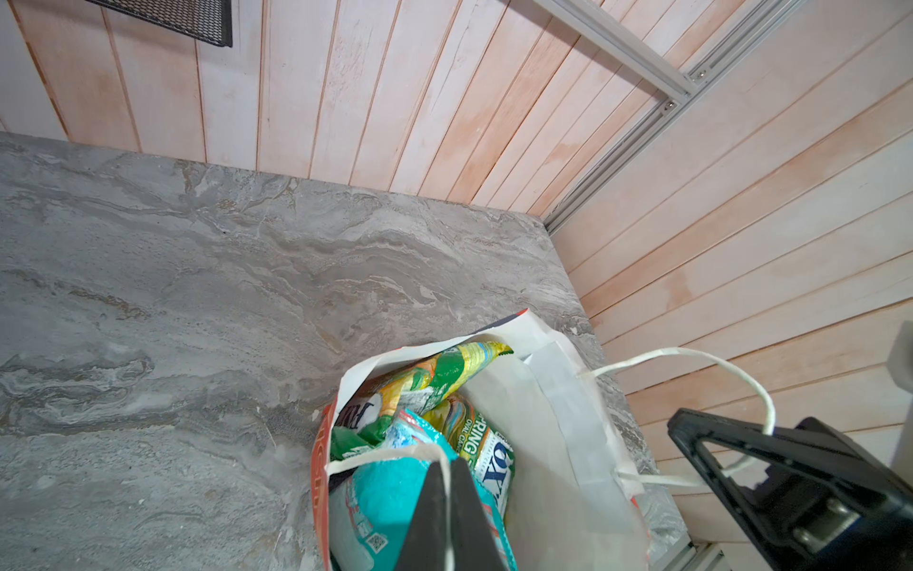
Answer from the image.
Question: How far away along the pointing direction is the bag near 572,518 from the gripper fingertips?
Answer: 0.088 m

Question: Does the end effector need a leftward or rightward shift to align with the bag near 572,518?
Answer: Right

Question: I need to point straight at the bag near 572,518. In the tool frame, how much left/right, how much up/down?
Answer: 0.100 m right; 0.172 m down

